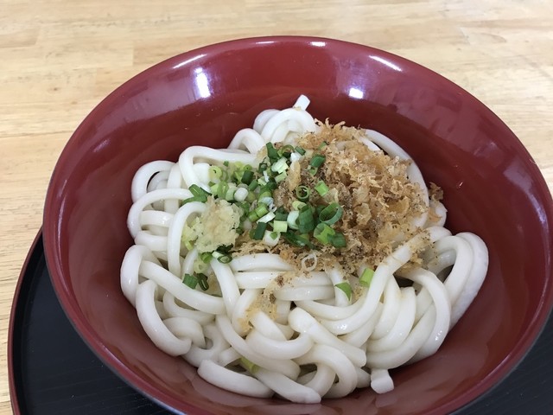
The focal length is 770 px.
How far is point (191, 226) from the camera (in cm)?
32.0
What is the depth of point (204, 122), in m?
0.349
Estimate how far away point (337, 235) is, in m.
0.302
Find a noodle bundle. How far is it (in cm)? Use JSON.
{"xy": [289, 270], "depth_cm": 30.8}
